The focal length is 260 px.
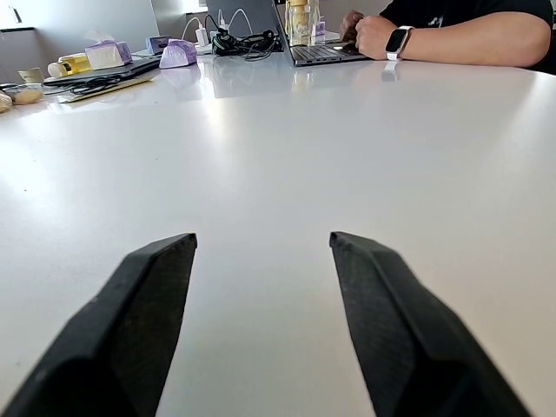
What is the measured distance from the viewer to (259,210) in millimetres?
168

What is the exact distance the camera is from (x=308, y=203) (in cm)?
17.0

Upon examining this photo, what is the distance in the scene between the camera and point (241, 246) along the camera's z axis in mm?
143

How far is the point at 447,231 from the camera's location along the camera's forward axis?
0.473ft

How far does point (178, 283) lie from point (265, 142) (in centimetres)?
19.5

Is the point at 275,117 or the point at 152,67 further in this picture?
the point at 152,67

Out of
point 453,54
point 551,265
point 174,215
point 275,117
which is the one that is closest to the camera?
point 551,265

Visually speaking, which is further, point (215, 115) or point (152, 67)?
point (152, 67)

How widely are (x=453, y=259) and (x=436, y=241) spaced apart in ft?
0.042

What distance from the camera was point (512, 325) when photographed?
3.98 inches

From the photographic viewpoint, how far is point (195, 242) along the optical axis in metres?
0.106

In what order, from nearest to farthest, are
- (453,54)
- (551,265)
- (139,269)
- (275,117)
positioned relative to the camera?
1. (139,269)
2. (551,265)
3. (275,117)
4. (453,54)

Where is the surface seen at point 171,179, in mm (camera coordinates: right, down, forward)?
(-80, -35, 207)

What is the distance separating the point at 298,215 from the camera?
16.2cm

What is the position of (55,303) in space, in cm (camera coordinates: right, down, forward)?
(-10.2, 3.8, 12.3)

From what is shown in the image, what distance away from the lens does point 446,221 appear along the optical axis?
0.491 feet

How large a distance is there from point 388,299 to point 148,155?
24.8cm

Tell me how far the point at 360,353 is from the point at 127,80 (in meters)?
0.729

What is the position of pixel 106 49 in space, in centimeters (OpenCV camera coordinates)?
(-46.0, -48.0, 72.5)

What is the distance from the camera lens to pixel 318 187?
0.185 m

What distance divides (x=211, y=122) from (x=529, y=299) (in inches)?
12.24

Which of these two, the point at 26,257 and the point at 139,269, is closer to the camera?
the point at 139,269

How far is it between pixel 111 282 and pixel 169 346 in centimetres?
2.7
